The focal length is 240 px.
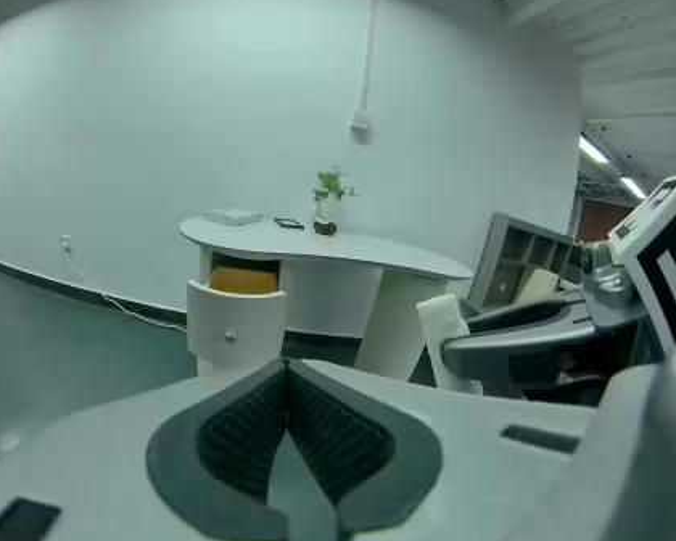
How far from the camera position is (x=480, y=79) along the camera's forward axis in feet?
3.996

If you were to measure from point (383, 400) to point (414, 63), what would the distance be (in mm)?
1632

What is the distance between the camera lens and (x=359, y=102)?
3.670ft

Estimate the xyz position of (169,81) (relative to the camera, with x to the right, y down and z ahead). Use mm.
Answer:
(-825, -988, 834)

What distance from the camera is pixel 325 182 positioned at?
42.57 inches

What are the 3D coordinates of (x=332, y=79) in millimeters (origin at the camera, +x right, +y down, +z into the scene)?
(15, -978, 1049)

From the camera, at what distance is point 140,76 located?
2.532 ft

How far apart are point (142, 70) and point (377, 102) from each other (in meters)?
1.305

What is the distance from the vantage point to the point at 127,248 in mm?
1072

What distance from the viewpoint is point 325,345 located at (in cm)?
153.5

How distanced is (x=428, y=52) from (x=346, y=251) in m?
1.310

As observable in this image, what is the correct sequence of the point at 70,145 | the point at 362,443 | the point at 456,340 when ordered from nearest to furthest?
the point at 362,443 → the point at 456,340 → the point at 70,145

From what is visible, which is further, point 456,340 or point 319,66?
point 319,66

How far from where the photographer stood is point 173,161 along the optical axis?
0.989 meters

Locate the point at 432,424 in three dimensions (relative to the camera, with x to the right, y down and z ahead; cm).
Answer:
(2.9, 4.5, 6.7)

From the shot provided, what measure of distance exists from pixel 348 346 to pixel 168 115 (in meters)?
1.734

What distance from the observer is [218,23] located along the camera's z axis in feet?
2.582

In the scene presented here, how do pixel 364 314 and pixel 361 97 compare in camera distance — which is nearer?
pixel 361 97

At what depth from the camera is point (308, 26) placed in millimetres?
915

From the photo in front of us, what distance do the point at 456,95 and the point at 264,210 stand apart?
4.334 ft

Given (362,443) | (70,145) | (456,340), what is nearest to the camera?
(362,443)

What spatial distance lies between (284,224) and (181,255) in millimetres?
646

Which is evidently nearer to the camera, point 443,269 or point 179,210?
point 443,269
